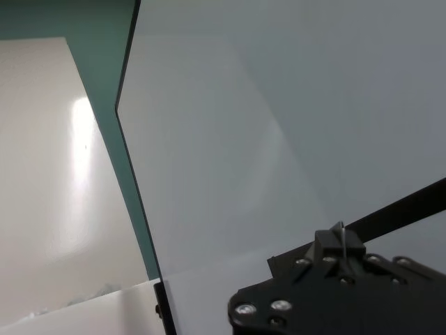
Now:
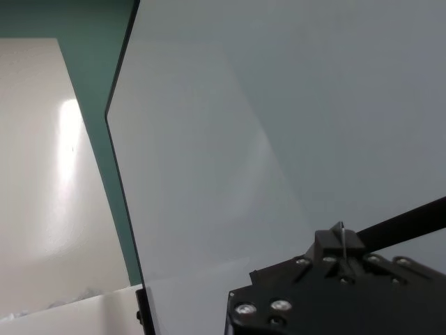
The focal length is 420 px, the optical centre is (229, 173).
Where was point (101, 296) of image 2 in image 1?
[119, 292]
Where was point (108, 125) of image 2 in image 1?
[119, 119]
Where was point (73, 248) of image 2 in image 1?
[90, 244]
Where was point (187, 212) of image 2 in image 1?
[201, 203]
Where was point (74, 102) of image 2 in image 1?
[85, 100]
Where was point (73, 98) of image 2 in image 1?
[84, 96]
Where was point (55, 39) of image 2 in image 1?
[63, 38]
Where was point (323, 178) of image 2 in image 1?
[341, 157]
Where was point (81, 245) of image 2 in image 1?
[98, 241]
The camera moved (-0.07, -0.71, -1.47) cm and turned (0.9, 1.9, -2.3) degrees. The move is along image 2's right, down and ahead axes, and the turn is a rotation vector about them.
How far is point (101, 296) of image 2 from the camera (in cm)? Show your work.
Same point in image 1: (119, 292)
Lens distortion: small
Corrected for the turn = (119, 292) rotated by (-0.9, -1.9, 2.3) degrees = (99, 295)
Disparity in x = 99 - 101 = -2 px, too small to triangulate
Depth by eye ≈ 105.0 cm
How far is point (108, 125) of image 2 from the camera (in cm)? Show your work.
Same point in image 1: (119, 119)
Lens distortion: small
Corrected for the turn = (119, 119) rotated by (-0.9, -1.9, 2.3) degrees = (106, 121)
Disparity in y = 121 - 125 = -4 px, too small to triangulate
Depth by eye ≈ 95.4 cm
